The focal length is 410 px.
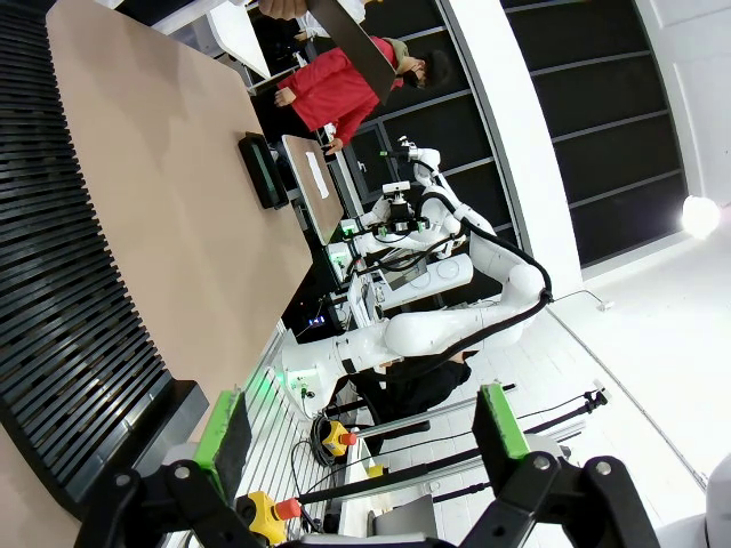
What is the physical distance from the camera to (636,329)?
142.32 inches

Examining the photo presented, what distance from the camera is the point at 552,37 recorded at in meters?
4.01

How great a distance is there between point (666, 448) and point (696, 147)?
414.1 centimetres

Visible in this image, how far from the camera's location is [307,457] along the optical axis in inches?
40.03

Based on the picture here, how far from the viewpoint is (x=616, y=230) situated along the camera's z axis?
4.83 metres

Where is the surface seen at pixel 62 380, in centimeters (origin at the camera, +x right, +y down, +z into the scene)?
(-21.2, 7.0, 22.9)

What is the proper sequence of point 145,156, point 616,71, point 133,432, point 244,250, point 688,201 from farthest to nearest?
point 616,71 → point 688,201 → point 244,250 → point 145,156 → point 133,432

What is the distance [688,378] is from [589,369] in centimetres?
101.2

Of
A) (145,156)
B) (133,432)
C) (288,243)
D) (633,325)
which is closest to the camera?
(133,432)

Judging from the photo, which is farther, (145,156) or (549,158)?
(549,158)

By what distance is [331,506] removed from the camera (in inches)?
38.43

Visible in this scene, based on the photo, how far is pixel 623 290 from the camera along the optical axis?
435.3 centimetres

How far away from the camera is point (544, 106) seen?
14.179 feet

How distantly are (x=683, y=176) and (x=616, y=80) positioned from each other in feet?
5.75

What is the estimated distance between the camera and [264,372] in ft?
3.15

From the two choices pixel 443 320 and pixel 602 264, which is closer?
pixel 443 320

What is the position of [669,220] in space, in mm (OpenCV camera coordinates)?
(4355, -848, 4755)

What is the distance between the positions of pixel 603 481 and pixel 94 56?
1.936ft

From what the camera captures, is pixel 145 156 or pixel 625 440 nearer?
pixel 145 156

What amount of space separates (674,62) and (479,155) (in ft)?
10.06

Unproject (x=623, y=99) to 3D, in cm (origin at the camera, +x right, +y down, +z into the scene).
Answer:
(329.9, -230.8, 422.5)

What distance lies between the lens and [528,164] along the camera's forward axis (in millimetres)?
4405

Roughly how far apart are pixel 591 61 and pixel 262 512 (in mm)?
5514
